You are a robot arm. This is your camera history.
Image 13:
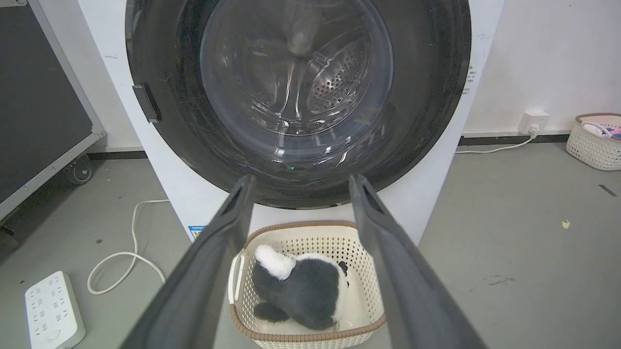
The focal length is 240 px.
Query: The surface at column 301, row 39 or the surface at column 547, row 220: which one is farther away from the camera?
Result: The surface at column 547, row 220.
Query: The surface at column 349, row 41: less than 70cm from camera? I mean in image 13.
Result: Yes.
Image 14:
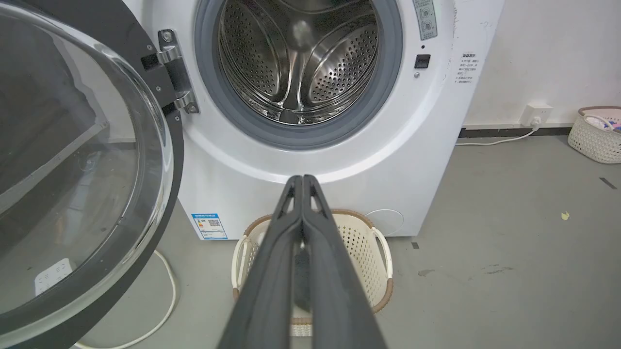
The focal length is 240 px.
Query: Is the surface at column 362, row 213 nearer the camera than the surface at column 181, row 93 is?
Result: No.
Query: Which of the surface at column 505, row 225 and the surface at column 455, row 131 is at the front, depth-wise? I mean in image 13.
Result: The surface at column 455, row 131.
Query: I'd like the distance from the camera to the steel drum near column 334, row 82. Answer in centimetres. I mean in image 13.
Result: ~41.4cm.
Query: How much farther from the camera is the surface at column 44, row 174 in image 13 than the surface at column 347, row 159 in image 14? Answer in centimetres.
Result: 31.8cm.
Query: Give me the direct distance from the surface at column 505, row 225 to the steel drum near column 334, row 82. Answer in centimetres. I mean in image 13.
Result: ~71.3cm.
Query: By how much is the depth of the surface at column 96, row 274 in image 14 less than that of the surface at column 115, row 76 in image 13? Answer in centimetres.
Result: 11.7cm.
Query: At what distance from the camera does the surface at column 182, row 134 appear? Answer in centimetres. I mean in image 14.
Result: ~41.7cm.
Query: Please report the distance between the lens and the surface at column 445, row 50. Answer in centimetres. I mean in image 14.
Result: ~36.4cm.
